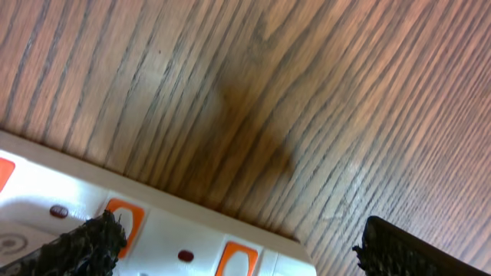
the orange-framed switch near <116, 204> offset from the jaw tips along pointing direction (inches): 0.5
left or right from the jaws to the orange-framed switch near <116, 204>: left
